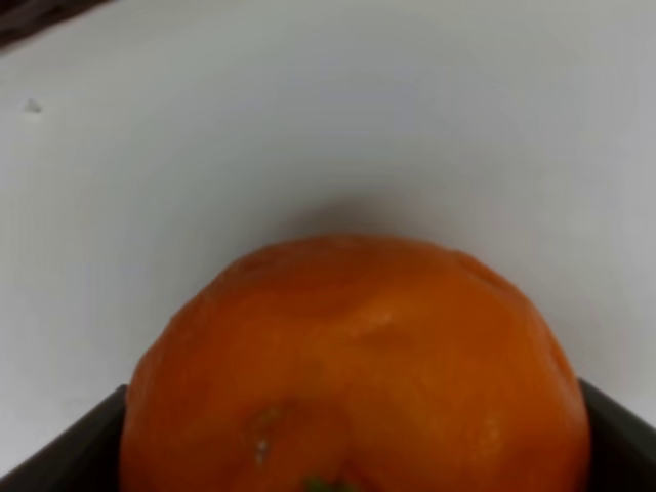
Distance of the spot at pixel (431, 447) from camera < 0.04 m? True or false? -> false
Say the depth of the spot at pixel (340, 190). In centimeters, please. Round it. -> Somewhere near 14 cm.
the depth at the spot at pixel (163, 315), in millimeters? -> I'd say 143 mm.
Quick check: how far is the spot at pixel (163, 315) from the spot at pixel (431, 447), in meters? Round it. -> Roughly 0.08 m.
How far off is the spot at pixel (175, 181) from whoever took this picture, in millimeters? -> It's about 138 mm away.
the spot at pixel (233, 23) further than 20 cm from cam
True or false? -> false
